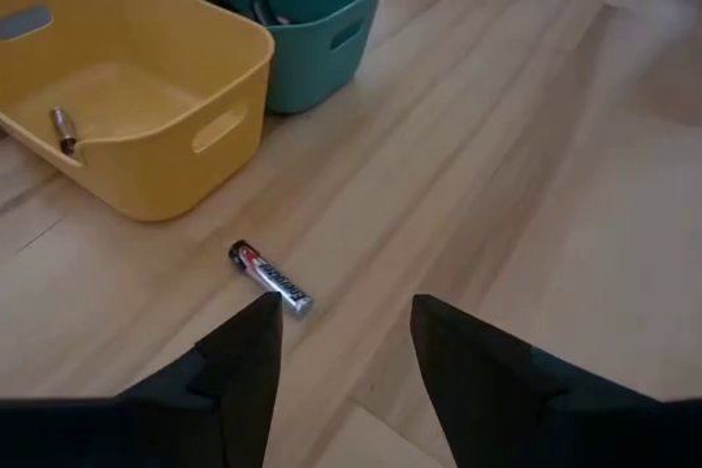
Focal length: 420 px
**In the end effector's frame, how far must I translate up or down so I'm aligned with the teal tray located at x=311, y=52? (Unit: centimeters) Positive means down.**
-7.1

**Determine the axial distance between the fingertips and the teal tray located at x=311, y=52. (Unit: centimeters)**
14.0

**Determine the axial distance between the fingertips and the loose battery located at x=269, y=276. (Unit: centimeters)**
6.5

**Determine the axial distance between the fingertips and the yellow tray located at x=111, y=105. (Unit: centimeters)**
16.4

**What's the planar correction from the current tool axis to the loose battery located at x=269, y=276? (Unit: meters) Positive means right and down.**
-0.026, 0.021

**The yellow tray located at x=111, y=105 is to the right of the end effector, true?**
No.

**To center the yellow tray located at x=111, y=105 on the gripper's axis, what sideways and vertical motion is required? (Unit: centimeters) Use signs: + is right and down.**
-12.8, -4.4

